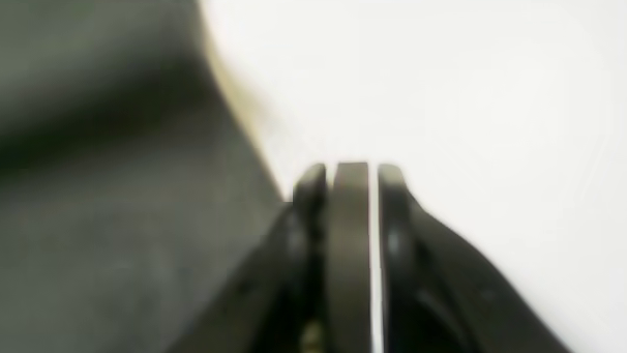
Q: Give the depth of pixel column 382, row 5 relative to the camera.
A: Around 169 mm.
Q: Give the depth of pixel column 301, row 230 relative to the camera.
A: Around 98 mm.
Q: Give the depth of pixel column 145, row 107 relative to the camera.
A: Around 154 mm.
